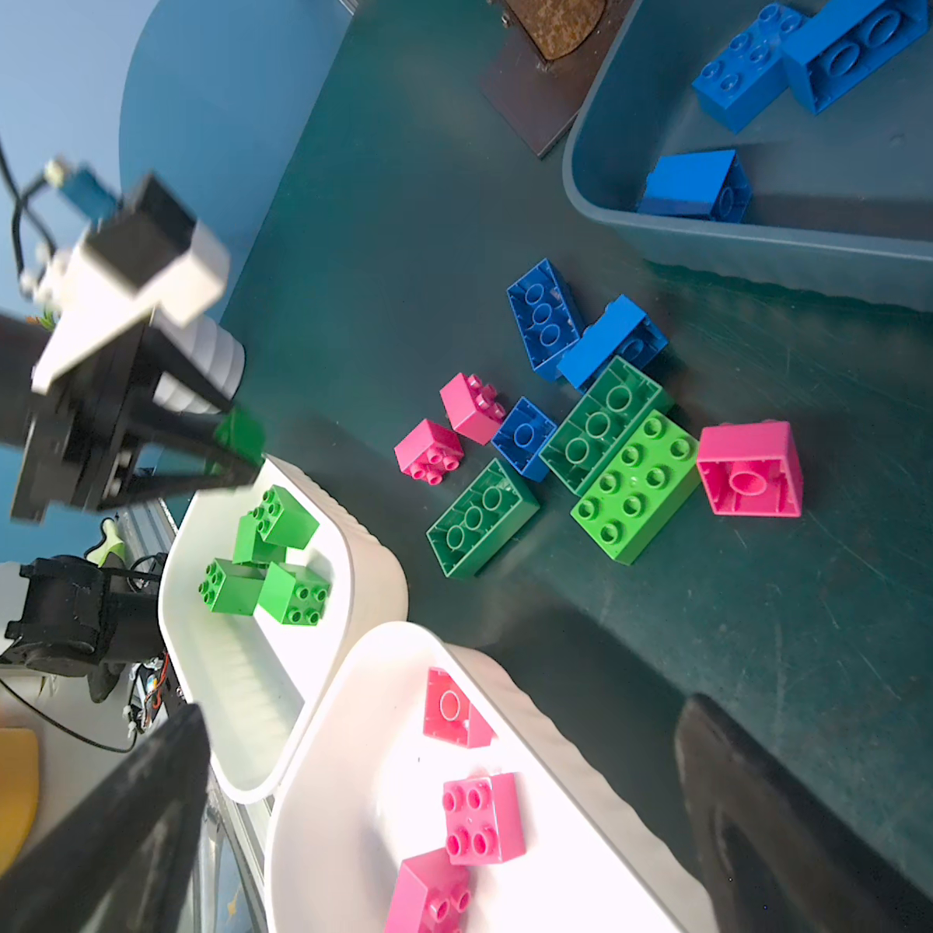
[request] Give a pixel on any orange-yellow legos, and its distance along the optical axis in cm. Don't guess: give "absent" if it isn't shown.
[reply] absent
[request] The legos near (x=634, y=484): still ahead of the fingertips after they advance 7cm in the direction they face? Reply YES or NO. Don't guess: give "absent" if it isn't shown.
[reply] YES
